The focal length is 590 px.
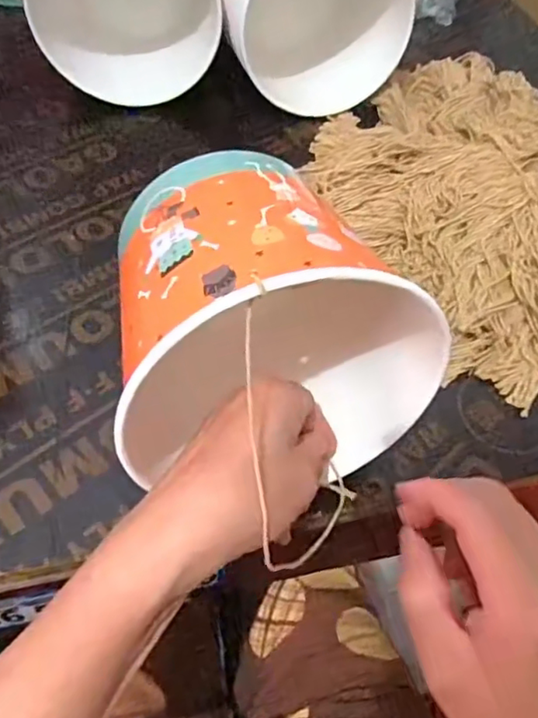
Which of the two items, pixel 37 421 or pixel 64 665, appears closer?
pixel 64 665

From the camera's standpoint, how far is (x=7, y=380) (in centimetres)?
38.3

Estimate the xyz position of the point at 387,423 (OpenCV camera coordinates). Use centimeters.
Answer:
(6.8, 3.7, 34.1)

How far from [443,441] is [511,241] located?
6.23 inches

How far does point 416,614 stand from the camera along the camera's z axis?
263mm

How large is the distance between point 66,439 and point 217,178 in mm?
179

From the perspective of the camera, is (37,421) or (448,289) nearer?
(37,421)

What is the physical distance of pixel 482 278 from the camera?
0.417 meters

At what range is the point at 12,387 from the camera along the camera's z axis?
1.246 feet

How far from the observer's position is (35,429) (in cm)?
36.2

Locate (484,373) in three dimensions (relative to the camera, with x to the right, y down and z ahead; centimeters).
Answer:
(14.8, 1.0, 40.6)

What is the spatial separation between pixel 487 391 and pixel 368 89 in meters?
0.327

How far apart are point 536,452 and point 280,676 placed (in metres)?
0.311

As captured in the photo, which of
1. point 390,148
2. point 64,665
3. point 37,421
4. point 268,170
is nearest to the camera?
point 64,665

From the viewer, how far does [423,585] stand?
265 millimetres

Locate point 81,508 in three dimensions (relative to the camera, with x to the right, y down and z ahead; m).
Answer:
(-0.103, 0.082, 0.337)

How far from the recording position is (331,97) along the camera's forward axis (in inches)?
21.87

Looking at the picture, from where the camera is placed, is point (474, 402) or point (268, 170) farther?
point (474, 402)

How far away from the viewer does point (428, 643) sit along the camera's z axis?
0.258 m

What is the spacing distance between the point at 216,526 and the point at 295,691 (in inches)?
13.49

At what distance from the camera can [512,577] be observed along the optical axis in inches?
9.57

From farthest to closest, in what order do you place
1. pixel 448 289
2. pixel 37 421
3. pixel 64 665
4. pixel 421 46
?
1. pixel 421 46
2. pixel 448 289
3. pixel 37 421
4. pixel 64 665

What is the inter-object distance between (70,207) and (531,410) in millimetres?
382
